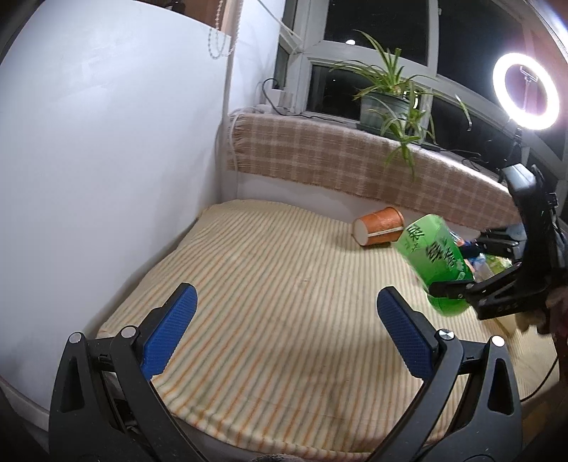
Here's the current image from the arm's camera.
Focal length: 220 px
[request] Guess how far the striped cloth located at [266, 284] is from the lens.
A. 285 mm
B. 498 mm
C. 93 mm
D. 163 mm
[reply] A. 285 mm
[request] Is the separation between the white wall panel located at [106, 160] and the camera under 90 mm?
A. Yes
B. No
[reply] B. No
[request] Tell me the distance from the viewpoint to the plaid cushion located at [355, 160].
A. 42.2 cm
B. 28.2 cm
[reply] A. 42.2 cm
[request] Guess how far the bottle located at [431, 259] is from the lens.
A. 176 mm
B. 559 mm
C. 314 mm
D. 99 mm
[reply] A. 176 mm
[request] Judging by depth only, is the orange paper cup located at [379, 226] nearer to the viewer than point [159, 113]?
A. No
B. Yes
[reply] A. No
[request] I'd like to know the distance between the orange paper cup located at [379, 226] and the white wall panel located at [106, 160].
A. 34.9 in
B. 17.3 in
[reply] B. 17.3 in
